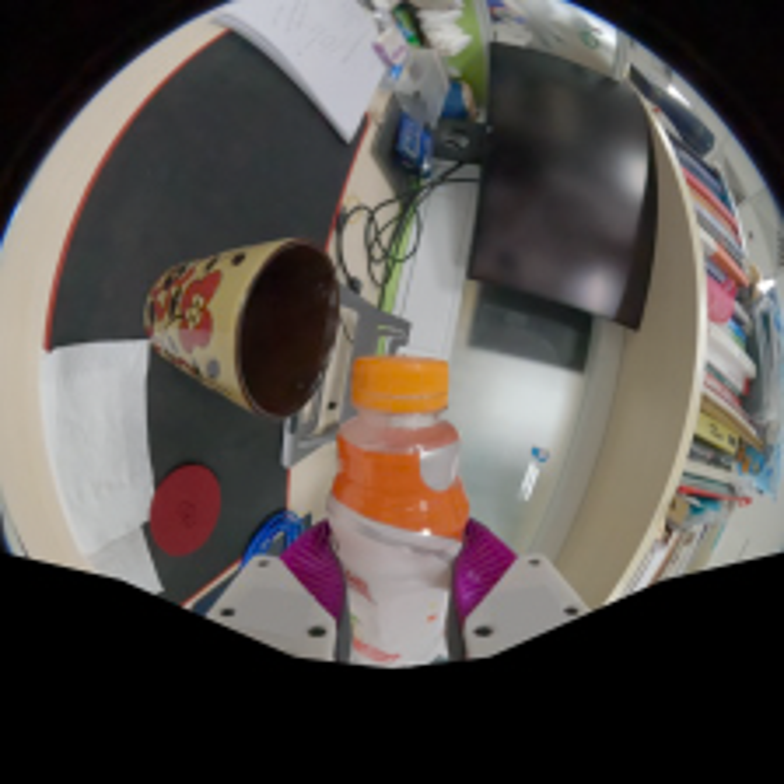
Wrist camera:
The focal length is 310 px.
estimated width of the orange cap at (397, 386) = 0.7 inches
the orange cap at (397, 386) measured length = 1.2 inches
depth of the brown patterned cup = 7.1 inches
